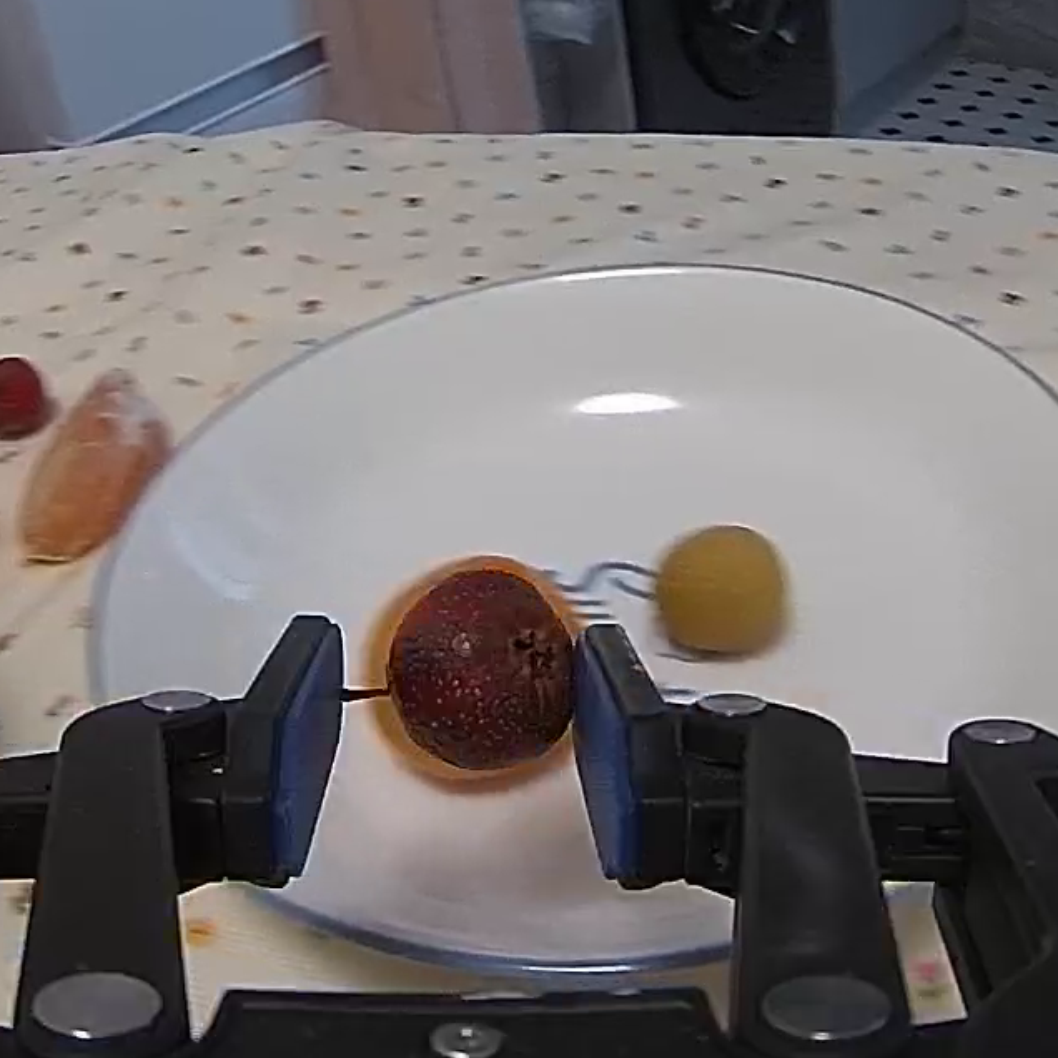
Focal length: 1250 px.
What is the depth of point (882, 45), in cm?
227.9
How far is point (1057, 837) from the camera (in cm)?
7.2
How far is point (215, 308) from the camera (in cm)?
42.3
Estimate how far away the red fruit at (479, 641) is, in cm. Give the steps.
Real span ≈ 2.3 cm
Opposite edges: (479, 569), (479, 769)
Apparent span = 769 − 569 = 200 px
Depth = focal length × real span ÷ apparent span = 1250 × 2.3 ÷ 200 = 14.4 cm
